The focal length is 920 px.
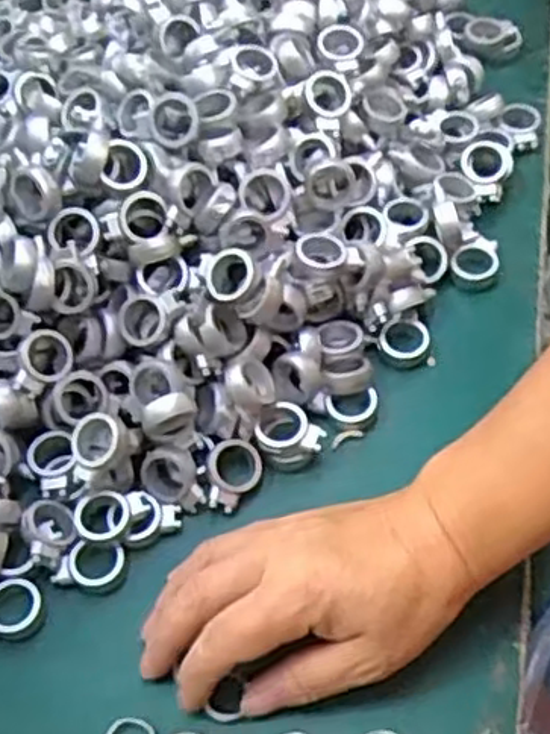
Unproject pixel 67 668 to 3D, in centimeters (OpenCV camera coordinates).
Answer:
(-9.2, 13.3, 39.7)

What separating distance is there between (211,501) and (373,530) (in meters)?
0.092

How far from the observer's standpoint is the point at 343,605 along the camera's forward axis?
0.350m

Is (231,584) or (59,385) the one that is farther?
(59,385)

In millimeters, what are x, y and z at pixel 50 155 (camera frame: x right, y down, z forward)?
(-110, -103, 455)

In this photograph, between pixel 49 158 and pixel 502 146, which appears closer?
pixel 49 158

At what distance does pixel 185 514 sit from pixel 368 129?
23.7 cm

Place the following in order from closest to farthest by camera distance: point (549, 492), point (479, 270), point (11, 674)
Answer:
1. point (549, 492)
2. point (11, 674)
3. point (479, 270)

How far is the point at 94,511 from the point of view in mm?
430

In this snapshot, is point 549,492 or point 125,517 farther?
point 125,517

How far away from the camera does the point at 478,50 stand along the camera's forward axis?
59.2cm

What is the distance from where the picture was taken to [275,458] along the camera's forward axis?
441 millimetres

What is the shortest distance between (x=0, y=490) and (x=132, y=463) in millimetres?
63

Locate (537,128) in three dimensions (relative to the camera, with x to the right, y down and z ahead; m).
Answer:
(0.154, -0.140, 0.558)

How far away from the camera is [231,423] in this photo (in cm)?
43.8

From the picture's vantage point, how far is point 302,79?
0.506 meters

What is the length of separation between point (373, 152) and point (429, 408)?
15.2 centimetres

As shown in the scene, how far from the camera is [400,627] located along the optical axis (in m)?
0.354

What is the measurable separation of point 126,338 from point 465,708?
0.231m

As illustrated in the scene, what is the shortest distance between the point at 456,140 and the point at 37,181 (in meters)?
0.243

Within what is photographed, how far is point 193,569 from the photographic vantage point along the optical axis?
37.9 cm

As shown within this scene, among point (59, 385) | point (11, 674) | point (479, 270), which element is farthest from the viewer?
point (479, 270)

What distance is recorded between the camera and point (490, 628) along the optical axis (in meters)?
0.397
